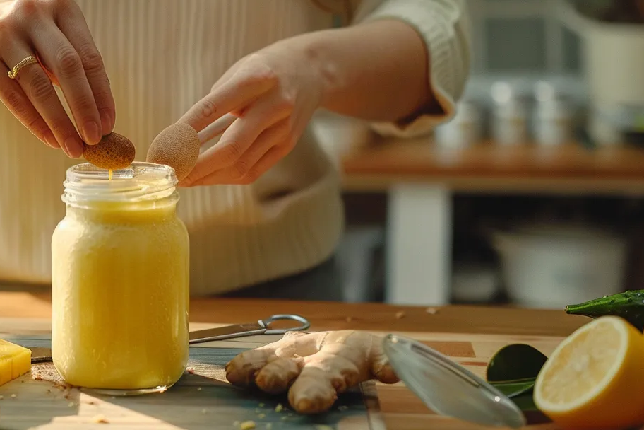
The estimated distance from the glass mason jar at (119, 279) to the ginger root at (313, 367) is 12.5 cm.
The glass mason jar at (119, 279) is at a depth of 101.4 cm.
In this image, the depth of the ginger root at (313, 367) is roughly 102.3 cm.
